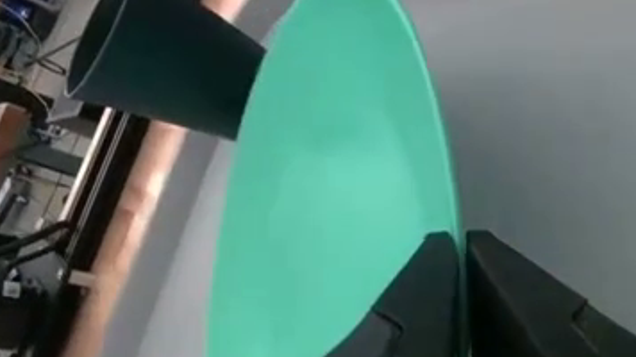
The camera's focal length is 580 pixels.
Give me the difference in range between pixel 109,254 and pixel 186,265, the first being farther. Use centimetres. About 13.5 centimetres.
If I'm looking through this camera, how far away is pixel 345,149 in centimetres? The camera is 18.9 centimetres from pixel 345,149.
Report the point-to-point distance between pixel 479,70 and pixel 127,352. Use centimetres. ~29.8 centimetres
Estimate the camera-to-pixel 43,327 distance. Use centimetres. The depth is 52.6 centimetres.
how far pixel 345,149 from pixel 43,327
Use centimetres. About 43.1 centimetres, straight-line.
